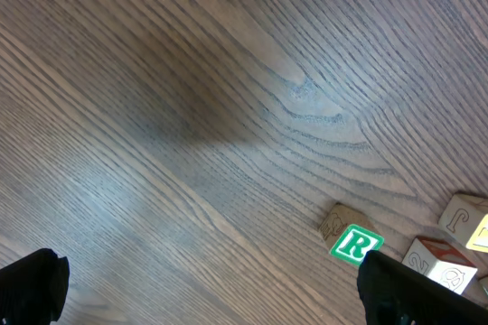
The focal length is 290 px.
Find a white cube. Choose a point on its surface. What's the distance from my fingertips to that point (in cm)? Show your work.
Where the fingertips would meet: at (200, 267), depth ≈ 9.5 cm
White cube: at (465, 218), depth ≈ 21.2 cm
Forward = object depth − fingertip depth = 21.2 − 9.5 = 11.7 cm
Right of the fingertips ≈ 19.3 cm
Down from the fingertips ≈ 0.6 cm
Total distance = √(forward² + right² + down²) = √(11.7² + 19.3² + 0.6²) = 22.6 cm
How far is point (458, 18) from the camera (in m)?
0.19
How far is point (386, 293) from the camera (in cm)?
7.9
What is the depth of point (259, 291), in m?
0.28
